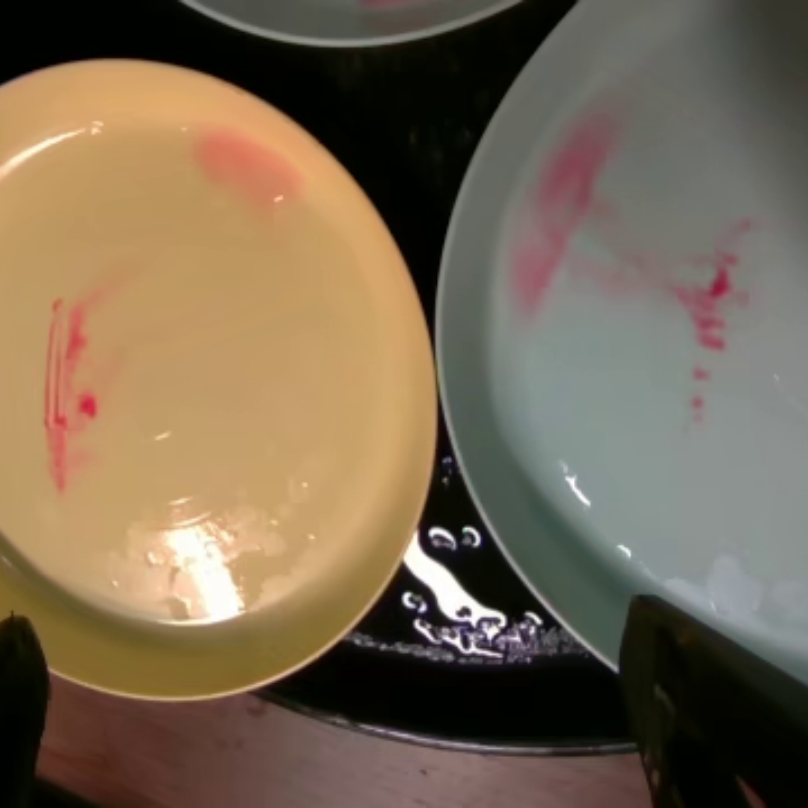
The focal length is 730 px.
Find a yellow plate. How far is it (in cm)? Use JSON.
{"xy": [140, 357], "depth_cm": 22.2}
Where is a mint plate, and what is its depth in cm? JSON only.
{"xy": [768, 337], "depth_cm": 16.3}
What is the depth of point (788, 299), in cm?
16.0
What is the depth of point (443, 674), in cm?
21.9
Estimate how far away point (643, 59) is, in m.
0.153
